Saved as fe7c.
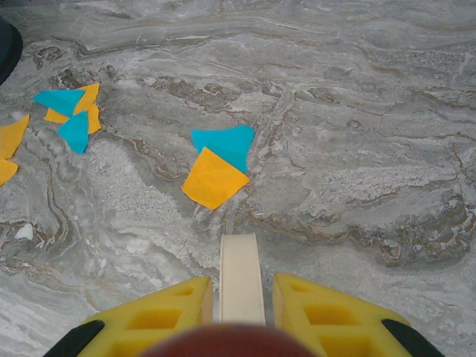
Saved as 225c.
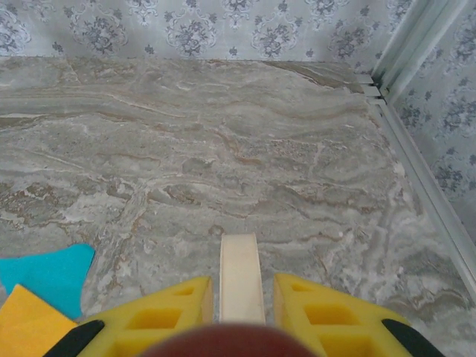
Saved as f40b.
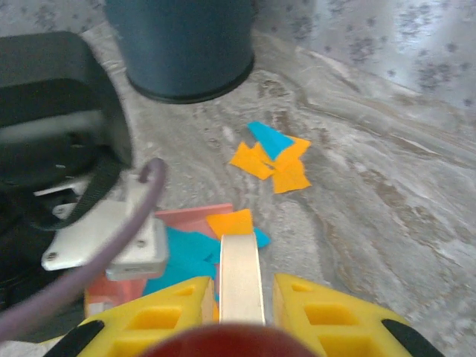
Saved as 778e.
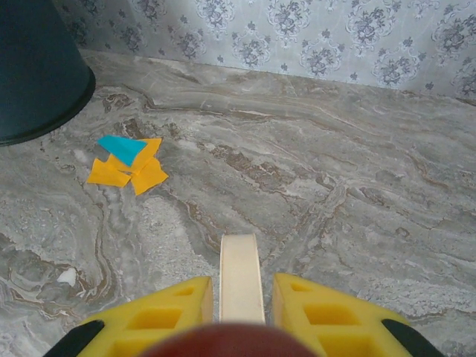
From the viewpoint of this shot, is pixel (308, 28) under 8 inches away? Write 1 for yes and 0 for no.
0
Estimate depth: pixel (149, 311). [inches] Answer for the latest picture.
2.7
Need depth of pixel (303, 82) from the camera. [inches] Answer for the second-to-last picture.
19.0
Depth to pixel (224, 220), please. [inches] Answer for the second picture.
11.2
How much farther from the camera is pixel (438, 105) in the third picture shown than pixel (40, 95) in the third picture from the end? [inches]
3.8
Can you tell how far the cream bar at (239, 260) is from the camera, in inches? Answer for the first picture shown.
6.9
